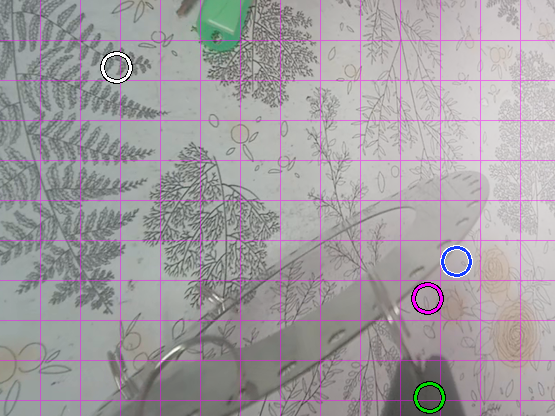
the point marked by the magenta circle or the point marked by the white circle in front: the point marked by the white circle
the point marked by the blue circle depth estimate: 28.9 centimetres
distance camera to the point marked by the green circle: 8.2 centimetres
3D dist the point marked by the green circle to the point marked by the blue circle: 22.3 centimetres
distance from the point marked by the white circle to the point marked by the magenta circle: 20.0 centimetres
